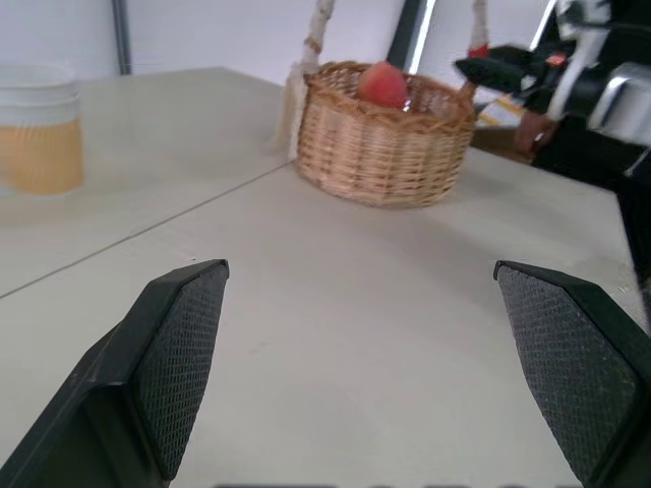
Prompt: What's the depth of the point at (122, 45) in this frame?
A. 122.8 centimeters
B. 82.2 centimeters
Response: B

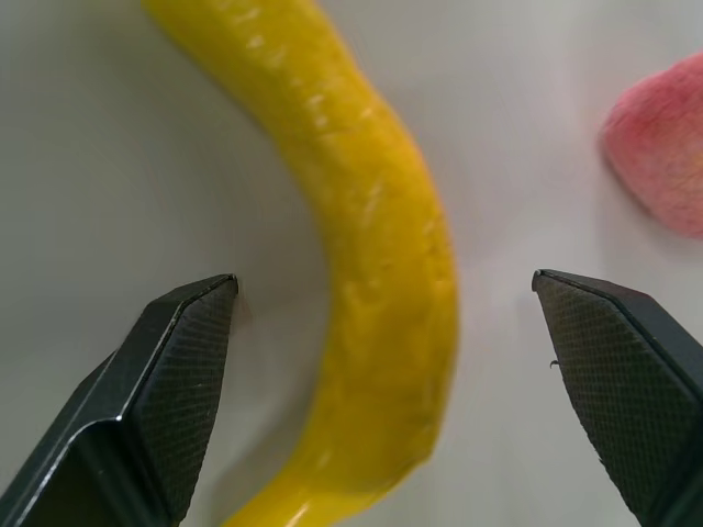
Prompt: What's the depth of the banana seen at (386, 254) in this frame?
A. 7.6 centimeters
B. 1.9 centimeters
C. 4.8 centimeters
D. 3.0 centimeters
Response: A

